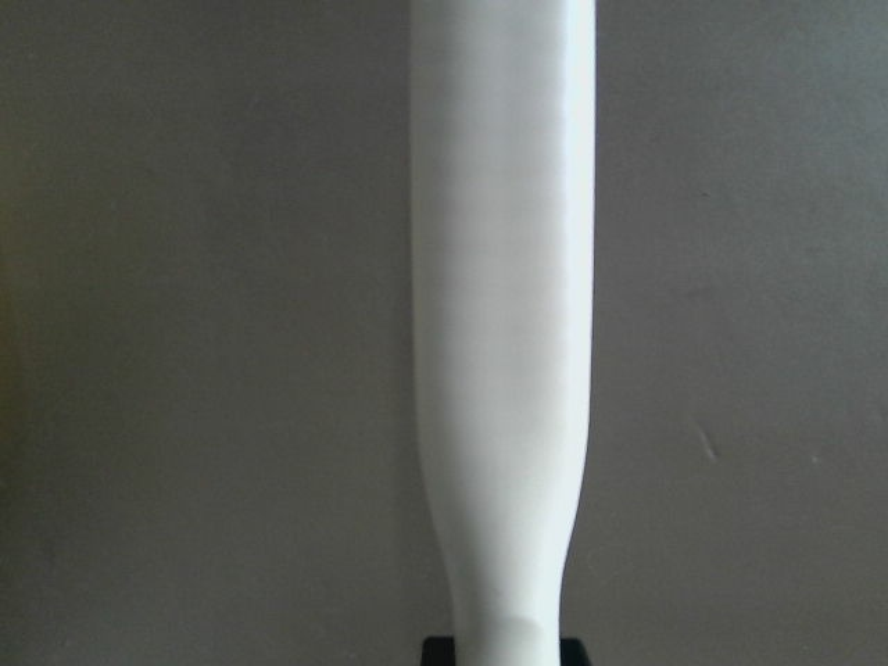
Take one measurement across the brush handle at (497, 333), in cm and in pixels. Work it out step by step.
True size ~ 3.0 cm
Edge pixels: (415, 333), (590, 333)
Size in the image = 590 - 415 = 175 px
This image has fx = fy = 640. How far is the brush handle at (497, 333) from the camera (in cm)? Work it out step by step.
Distance = focal length * true size / size in the image = 640 * 3.0 / 175 = 11.0 cm
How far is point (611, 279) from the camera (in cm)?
27.2
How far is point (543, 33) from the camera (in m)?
0.106
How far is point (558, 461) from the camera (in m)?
0.106
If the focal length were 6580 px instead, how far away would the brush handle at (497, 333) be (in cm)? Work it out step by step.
Distance = focal length * true size / size in the image = 6580 * 3.0 / 175 = 112.8 cm
